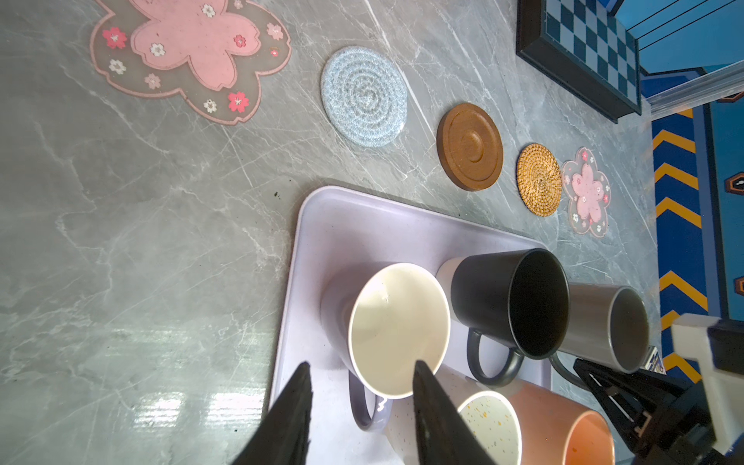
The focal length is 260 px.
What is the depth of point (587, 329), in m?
0.255
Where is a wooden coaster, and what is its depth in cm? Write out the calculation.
Pixel: (469, 138)
Edge pixels: (459, 105), (480, 189)
Size in the image = sqrt((480 - 459)**2 + (189 - 105)**2) = 87 px
Physical size ~ 10.7 cm
Depth = focal length * physical size / size in the image = 260 * 10.7 / 87 = 32.0 cm
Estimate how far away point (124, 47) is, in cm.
20.3
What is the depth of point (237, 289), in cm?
22.4
